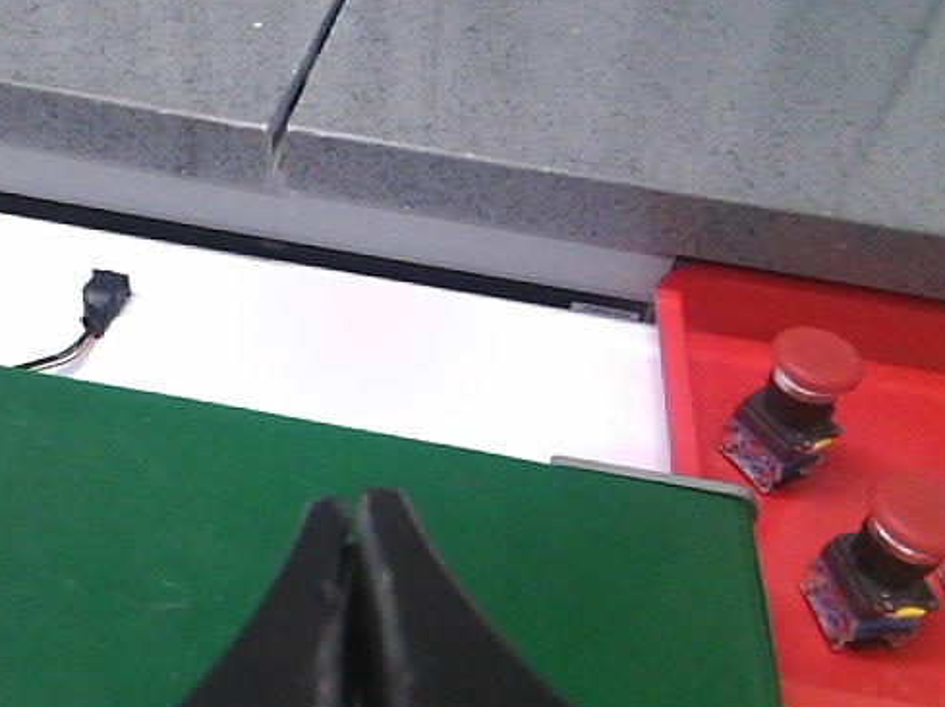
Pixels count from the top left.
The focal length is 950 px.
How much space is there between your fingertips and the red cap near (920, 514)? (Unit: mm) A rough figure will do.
My estimate: 319 millimeters.
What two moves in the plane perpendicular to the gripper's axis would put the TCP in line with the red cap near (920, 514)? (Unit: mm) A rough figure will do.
You'd move 207 millimeters to the right and 124 millimeters down.
